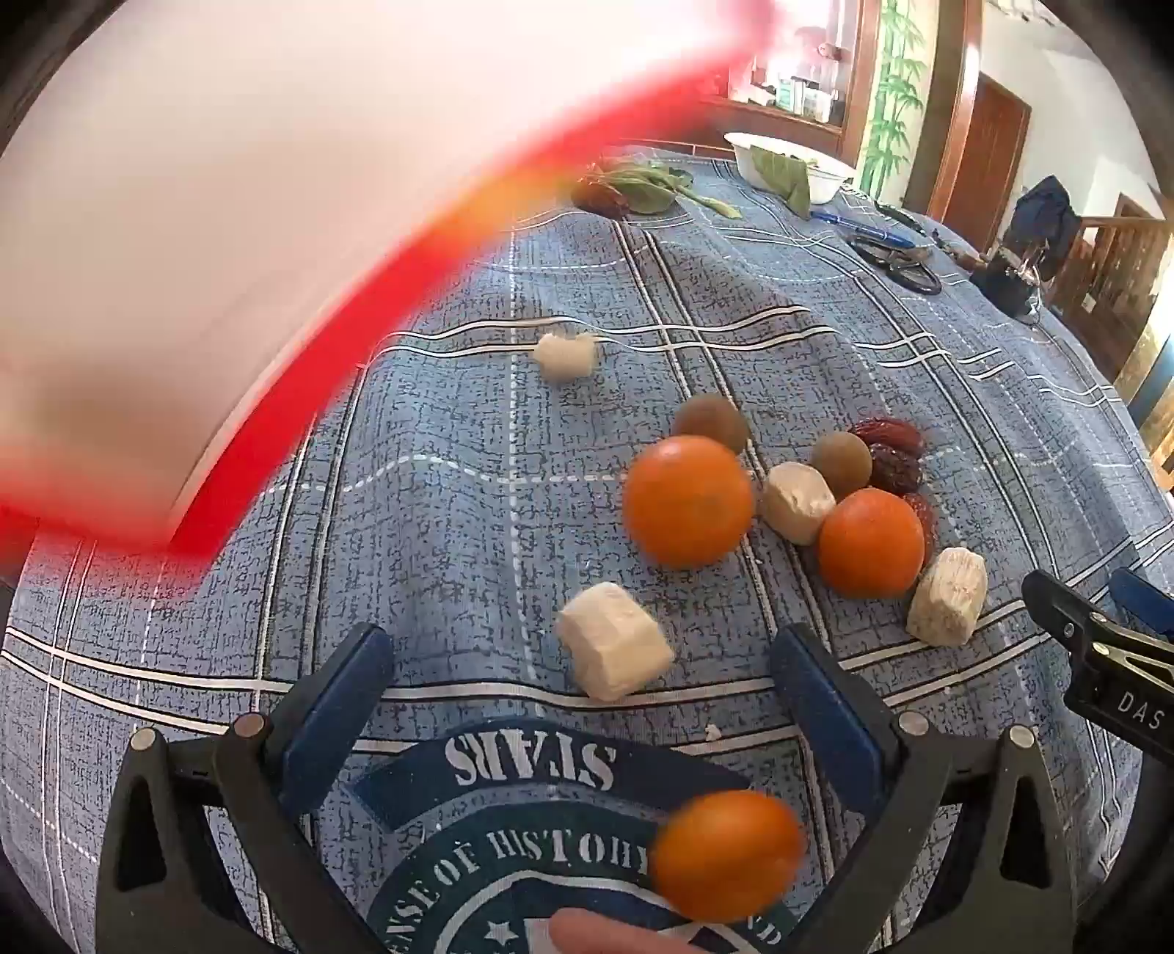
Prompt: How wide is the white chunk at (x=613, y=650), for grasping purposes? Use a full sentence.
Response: The width of the white chunk at (x=613, y=650) is 0.020 m.

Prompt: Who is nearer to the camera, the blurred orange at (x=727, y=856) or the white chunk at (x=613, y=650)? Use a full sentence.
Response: Of the blurred orange at (x=727, y=856) and the white chunk at (x=613, y=650), the camera is closer to the blurred orange.

